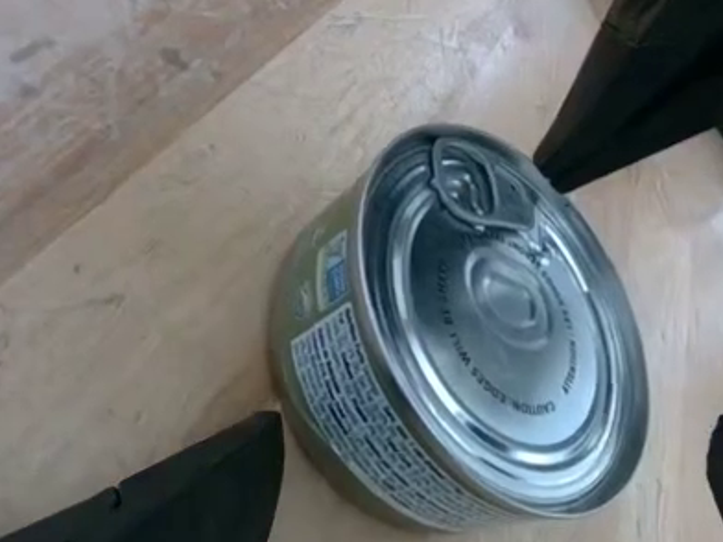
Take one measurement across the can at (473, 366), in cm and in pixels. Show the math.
Real size ~ 7.4 cm
Edge pixels: (325, 211), (603, 502)
Size in pixels = sqrt((603 - 325)**2 + (502 - 211)**2) = 402 px
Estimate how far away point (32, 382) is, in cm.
8.1
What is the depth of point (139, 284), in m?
0.094
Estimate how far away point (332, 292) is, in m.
0.096
